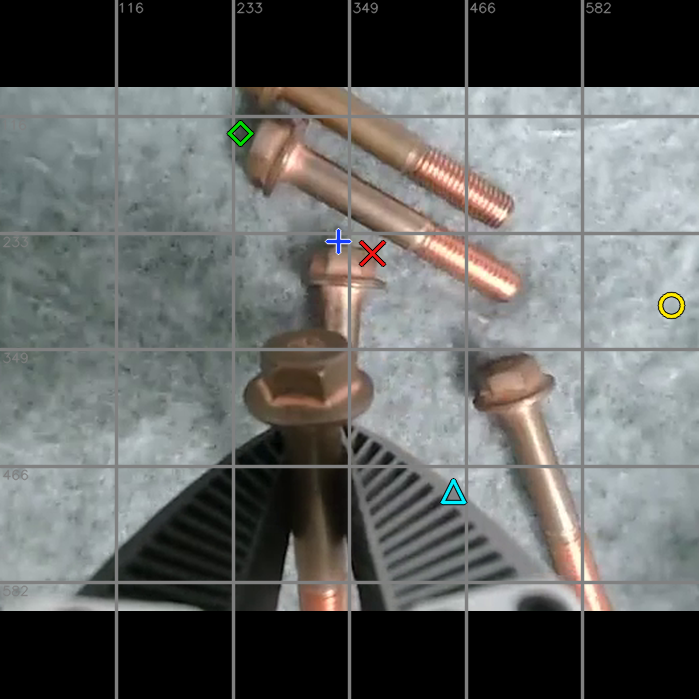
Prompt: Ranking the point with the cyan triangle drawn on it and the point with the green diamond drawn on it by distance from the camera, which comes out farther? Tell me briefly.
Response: Looks like the point with the green diamond drawn on it.

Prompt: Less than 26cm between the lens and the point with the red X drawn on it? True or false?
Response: True

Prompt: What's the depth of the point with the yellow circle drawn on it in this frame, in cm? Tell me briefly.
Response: Somewhere near 16.3cm.

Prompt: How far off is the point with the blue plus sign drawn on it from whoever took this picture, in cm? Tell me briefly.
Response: About 15.3cm from the camera.

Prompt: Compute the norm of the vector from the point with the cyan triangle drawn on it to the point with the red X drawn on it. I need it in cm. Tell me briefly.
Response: Straight line: 6.3cm.

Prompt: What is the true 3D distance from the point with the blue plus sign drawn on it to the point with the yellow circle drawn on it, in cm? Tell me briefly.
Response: Roughly 9.2cm in a straight line.

